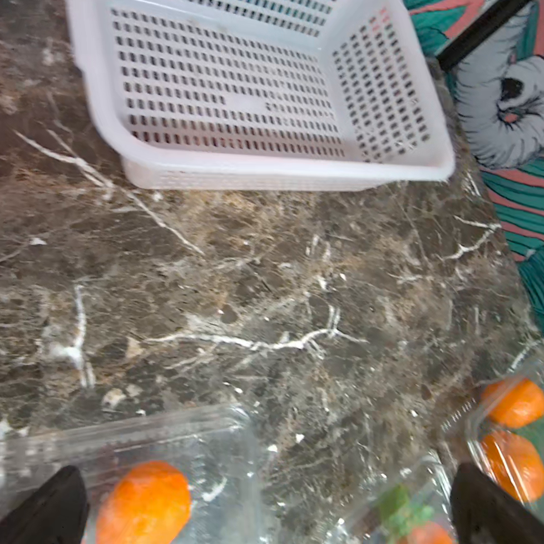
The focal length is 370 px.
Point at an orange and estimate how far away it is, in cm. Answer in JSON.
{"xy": [142, 517], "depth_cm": 21.4}
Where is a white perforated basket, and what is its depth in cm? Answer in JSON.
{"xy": [250, 60], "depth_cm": 42.7}
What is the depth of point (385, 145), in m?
0.431
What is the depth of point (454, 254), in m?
0.519
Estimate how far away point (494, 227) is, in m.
0.588
